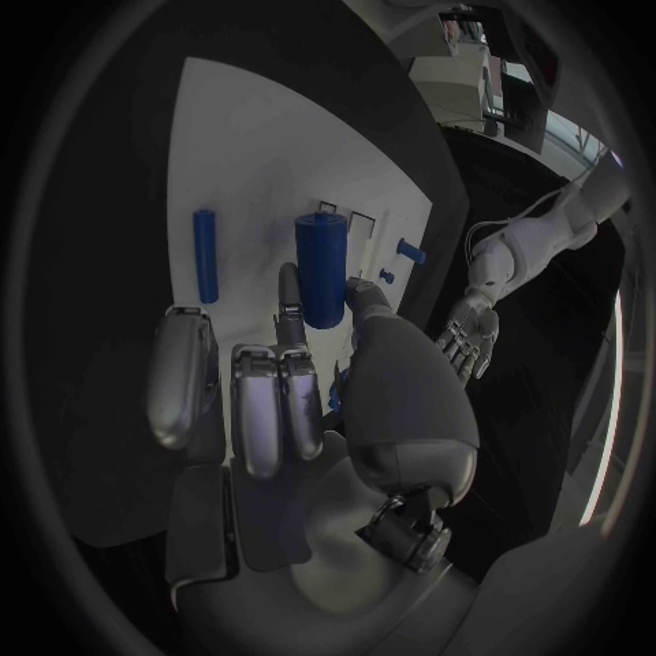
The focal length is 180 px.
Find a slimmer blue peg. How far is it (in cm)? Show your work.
Pixel: (205, 253)
Endpoints: (203, 209), (207, 303)
Size in pixels = sqrt((207 - 203)^2 + (303 - 209)^2) = 94 px
True size: about 5.0 cm
Depth = focal length * true size / size in pixels = 180 * 5.0 / 94 = 9.6 cm
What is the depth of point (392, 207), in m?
0.220
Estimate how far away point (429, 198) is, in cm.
28.2
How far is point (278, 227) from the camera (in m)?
0.138
